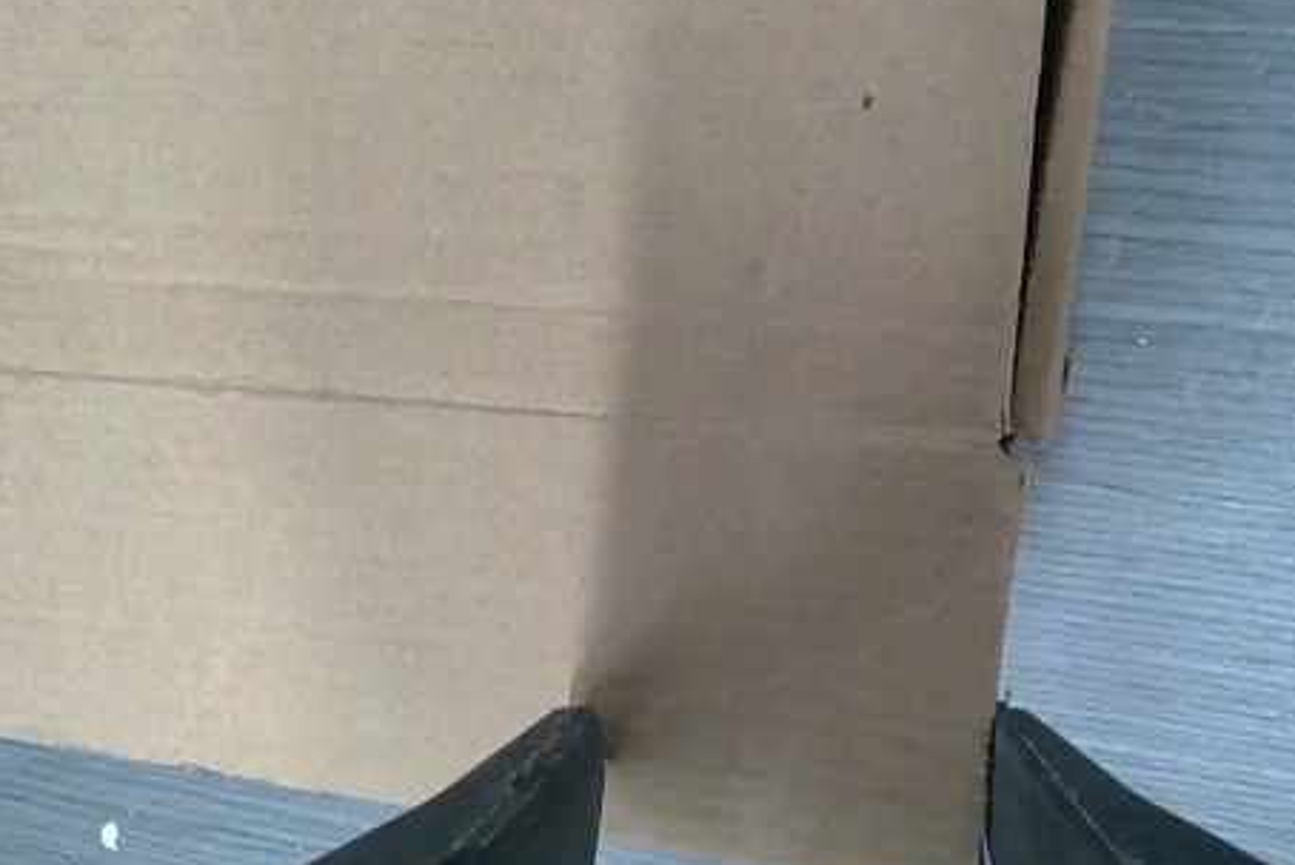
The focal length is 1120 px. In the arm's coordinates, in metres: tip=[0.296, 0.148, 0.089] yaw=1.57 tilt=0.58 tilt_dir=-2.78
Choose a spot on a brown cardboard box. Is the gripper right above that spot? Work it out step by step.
Brown cardboard box: at (460, 312)
Where the gripper would land: (781, 723)
Gap right in the picture ≈ -0.039 m
Gap up in the picture ≈ 0.053 m
Picture right, in the arm's axes = (cos(yaw), sin(yaw)) = (cos(1.57), sin(1.57)) = (0.001, 1.000)
Picture up, in the arm's axes = (-sin(yaw), cos(yaw)) = (-1.000, 0.001)
Move = gap right × picture right + gap up × picture up = -0.039 × (0.001, 1.000) + 0.053 × (-1.000, 0.001) = (-0.053, -0.039) m
Target = tip + move = (0.296, 0.148) + (-0.053, -0.039) = (0.243, 0.109) m
Distance to move = √((-0.053)² + (-0.039)²) = 0.066 m
Lined up (within 0.02 m)? 0.066 ≥ 0.02, so no
